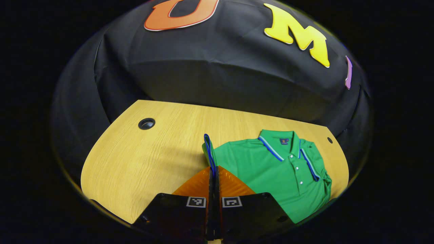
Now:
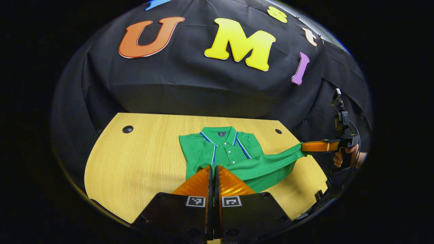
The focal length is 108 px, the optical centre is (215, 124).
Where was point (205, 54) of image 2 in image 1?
[266, 32]
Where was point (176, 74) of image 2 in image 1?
[227, 50]
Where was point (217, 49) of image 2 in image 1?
[279, 31]
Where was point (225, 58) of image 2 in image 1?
[290, 42]
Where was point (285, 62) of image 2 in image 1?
[339, 62]
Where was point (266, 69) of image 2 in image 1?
[328, 65]
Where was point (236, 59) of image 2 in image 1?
[301, 47]
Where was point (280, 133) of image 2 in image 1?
[331, 142]
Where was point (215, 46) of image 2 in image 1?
[276, 27]
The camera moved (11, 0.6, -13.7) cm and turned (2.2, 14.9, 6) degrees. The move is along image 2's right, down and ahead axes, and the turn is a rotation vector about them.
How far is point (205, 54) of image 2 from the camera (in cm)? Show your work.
Same point in image 1: (266, 32)
Lens distortion: too large to triangulate
Estimated depth: about 36.2 cm
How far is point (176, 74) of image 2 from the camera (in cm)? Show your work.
Same point in image 1: (227, 50)
Lens distortion: too large to triangulate
Estimated depth: about 39.2 cm
